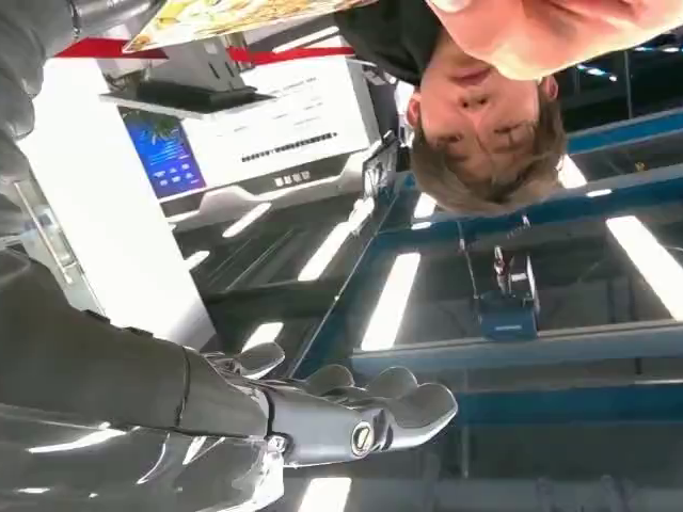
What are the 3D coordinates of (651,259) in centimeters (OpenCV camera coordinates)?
(180.6, 2.2, 269.0)

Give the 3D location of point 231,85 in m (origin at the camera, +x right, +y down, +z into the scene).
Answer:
(-0.317, -0.489, 1.324)

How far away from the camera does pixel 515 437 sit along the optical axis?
2154 millimetres

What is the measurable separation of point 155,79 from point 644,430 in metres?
2.331

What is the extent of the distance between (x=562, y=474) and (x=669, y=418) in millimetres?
541

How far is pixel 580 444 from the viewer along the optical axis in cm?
203.0

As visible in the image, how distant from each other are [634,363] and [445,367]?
0.925 meters

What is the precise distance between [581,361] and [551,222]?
1.573 metres

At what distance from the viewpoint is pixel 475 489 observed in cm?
200.7

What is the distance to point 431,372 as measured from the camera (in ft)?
8.347

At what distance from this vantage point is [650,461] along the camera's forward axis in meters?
1.872

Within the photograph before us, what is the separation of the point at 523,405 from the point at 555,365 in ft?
1.159

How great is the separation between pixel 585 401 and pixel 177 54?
2.138 meters

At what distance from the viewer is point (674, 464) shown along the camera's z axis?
1833 millimetres

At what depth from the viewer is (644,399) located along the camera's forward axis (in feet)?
6.596

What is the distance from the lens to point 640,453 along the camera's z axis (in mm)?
1911

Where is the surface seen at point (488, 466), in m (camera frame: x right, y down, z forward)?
(0.663, 0.954, 2.079)

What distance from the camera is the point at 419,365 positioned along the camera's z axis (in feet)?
8.320
